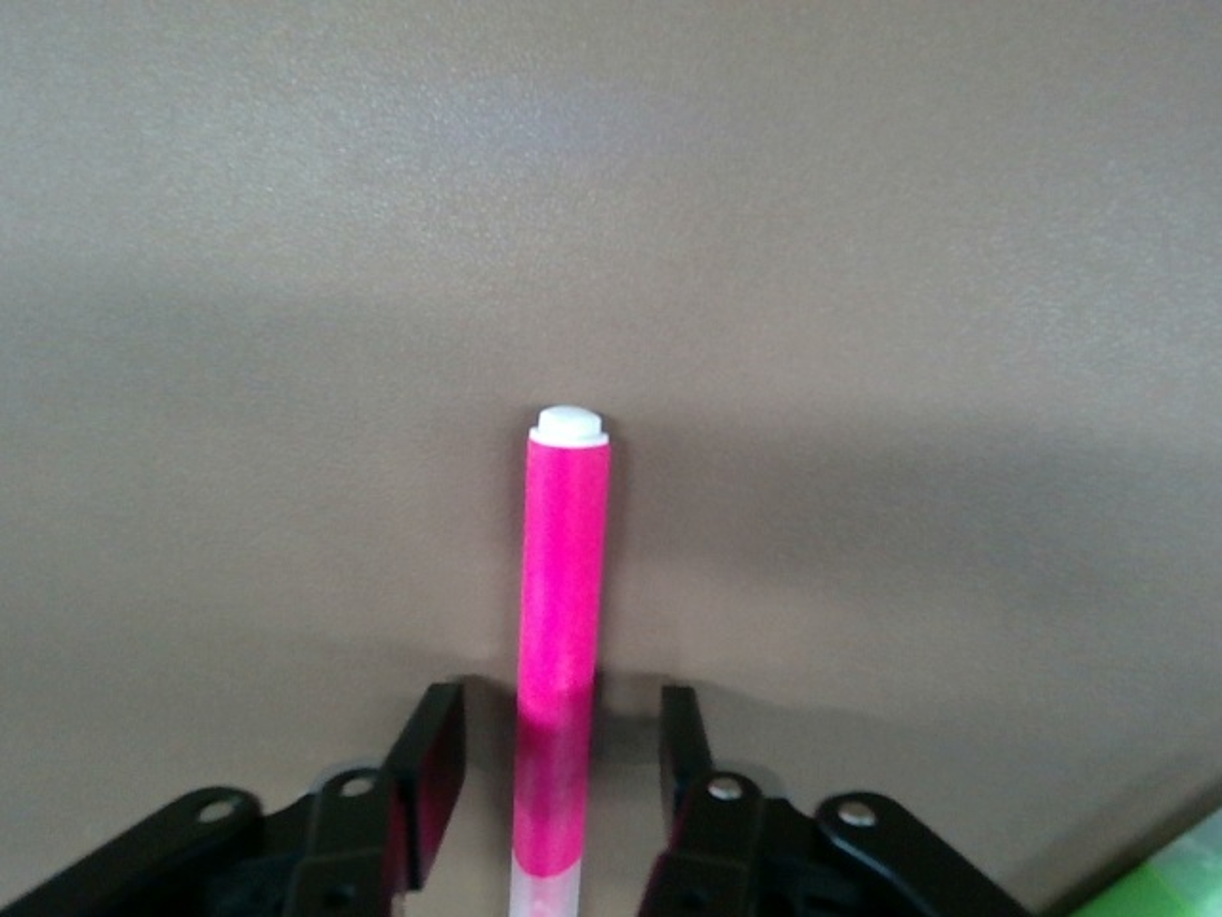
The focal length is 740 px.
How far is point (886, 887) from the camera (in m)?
0.095
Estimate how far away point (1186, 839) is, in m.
0.157
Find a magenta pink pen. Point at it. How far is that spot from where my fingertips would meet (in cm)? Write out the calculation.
Where the fingertips would meet: at (567, 730), depth ≈ 16.4 cm
Magenta pink pen: at (566, 449), depth ≈ 13.2 cm
Forward = object depth − fingertip depth = 13.2 − 16.4 = -3.2 cm
Right of the fingertips ≈ 0.2 cm
Down from the fingertips ≈ -6.2 cm
Distance = √(forward² + right² + down²) = √((-3.2)² + 0.2² + (-6.2)²) = 7.0 cm
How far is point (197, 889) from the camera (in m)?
0.098
